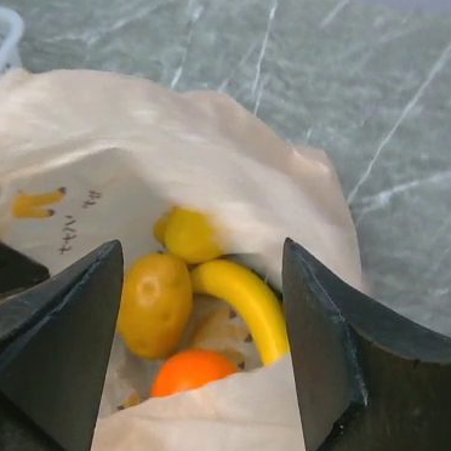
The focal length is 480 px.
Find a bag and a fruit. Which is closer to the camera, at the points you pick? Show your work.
Bag: at (63, 135), depth ~ 24.3 cm
Fruit: at (157, 298), depth ~ 37.3 cm
Compare the depths: 24.3 < 37.3
Closer: bag
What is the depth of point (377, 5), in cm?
59.8
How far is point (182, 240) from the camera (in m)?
0.402
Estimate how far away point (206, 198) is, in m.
0.279
